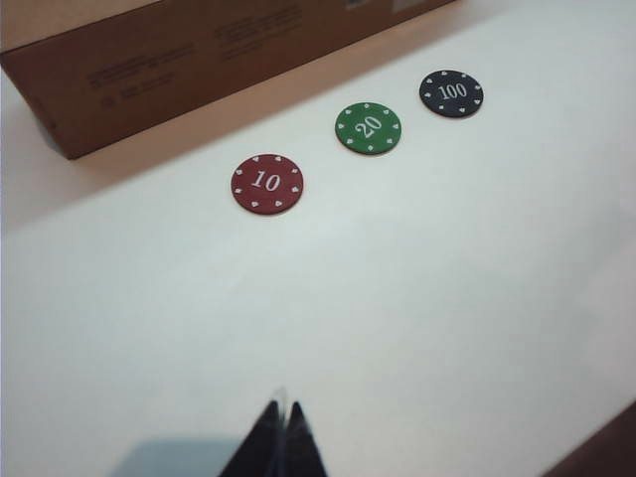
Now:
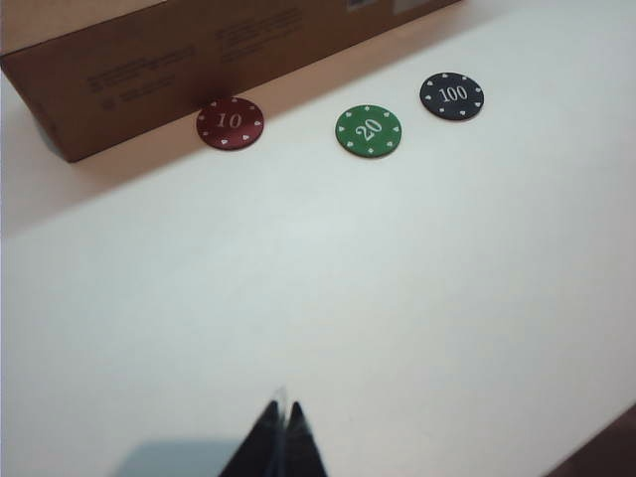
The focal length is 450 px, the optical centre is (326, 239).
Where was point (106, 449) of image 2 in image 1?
[106, 446]
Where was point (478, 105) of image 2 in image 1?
[477, 103]
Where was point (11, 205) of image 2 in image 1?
[11, 203]
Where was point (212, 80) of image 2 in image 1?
[211, 78]
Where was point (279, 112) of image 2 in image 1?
[280, 110]
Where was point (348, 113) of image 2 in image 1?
[347, 111]
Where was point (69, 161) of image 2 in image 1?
[68, 158]
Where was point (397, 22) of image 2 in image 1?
[397, 20]
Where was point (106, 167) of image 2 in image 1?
[106, 165]
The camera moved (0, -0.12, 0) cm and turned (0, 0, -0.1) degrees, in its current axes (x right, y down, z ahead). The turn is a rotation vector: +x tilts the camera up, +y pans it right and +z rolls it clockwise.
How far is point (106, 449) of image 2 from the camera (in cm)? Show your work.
Same point in image 1: (106, 446)
Lens distortion: small
Without the rotation = (106, 446) rotated by (0, 0, 0.1) degrees = (106, 446)
Shift in y = 446 - 449 = -3 px, too small to triangulate
Depth ≈ 17.7 cm
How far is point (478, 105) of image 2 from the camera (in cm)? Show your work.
Same point in image 1: (477, 103)
Lens distortion: small
Without the rotation = (477, 103) rotated by (0, 0, 0.1) degrees = (477, 103)
Shift in y = 103 - 105 = -2 px, too small to triangulate
Depth ≈ 27.3 cm
